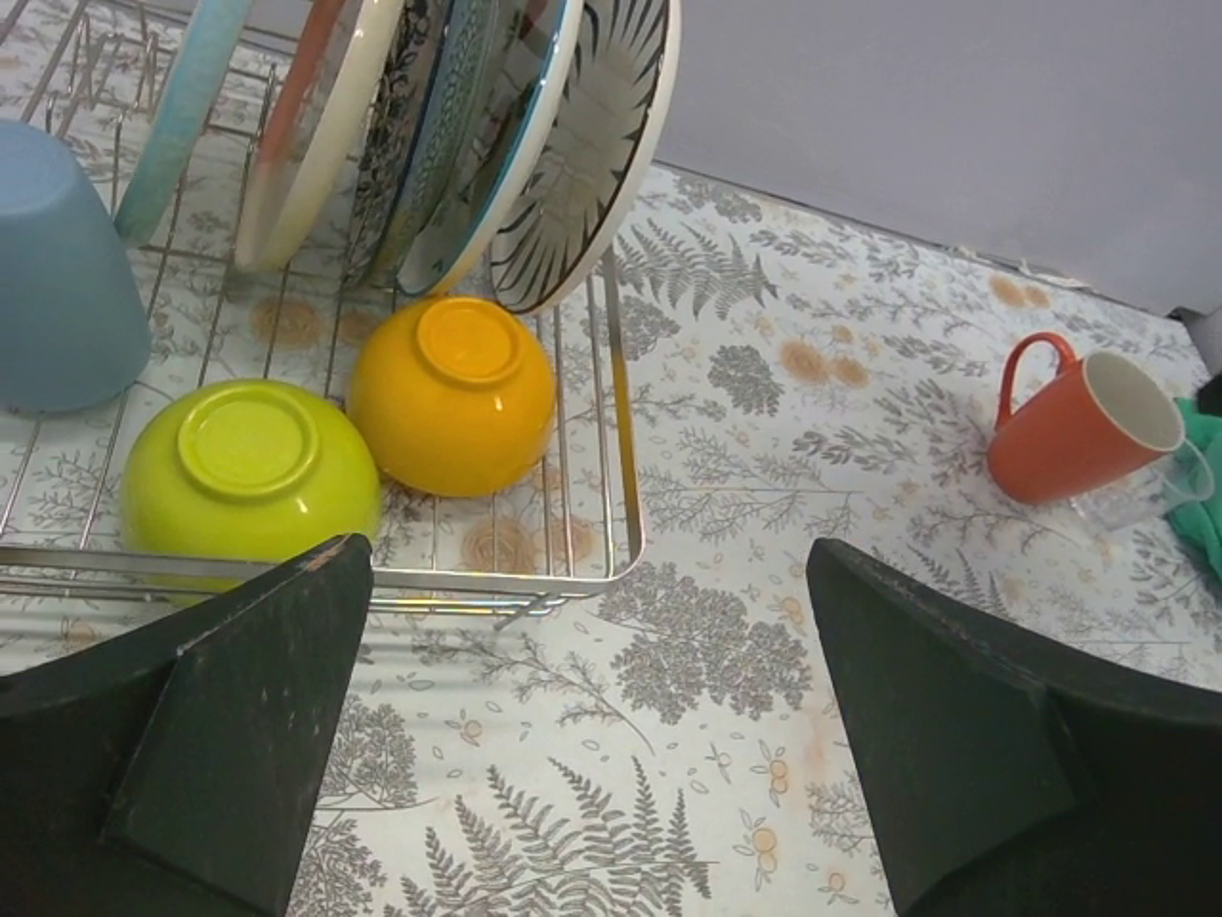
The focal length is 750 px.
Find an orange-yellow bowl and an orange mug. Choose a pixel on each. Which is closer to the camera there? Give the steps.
Orange-yellow bowl: at (451, 392), depth: about 34.9 cm
Orange mug: at (1100, 421), depth: about 47.8 cm
Depths: 34.9 < 47.8
Answer: orange-yellow bowl
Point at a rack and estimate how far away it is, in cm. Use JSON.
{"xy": [527, 549], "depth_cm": 40.9}
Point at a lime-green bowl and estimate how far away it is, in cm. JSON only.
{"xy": [256, 469], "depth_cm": 29.4}
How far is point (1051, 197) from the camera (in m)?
0.69
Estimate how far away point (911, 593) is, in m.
0.11
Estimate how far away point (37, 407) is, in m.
0.33
